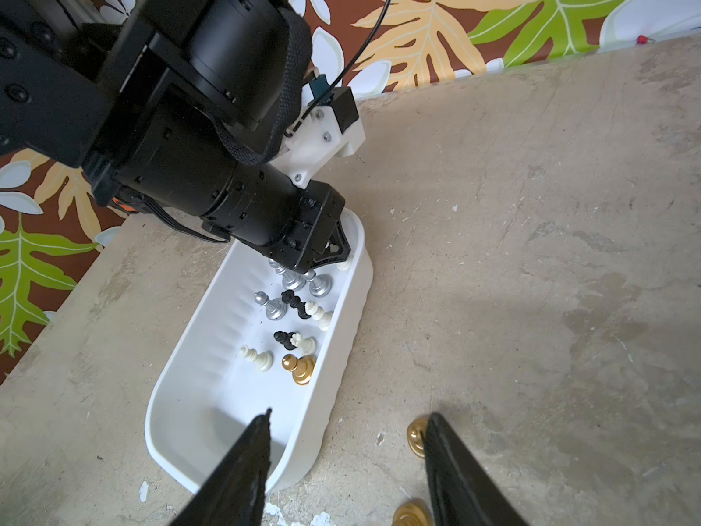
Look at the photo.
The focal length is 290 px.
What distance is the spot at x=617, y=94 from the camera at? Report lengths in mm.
The depth is 320 mm.
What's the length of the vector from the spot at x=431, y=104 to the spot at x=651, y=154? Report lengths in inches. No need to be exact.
Around 10 in.
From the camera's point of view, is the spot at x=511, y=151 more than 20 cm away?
Yes
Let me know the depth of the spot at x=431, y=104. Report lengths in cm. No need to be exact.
43 cm from the camera.
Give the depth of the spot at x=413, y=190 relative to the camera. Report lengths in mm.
About 361 mm.
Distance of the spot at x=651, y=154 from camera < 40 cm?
Yes
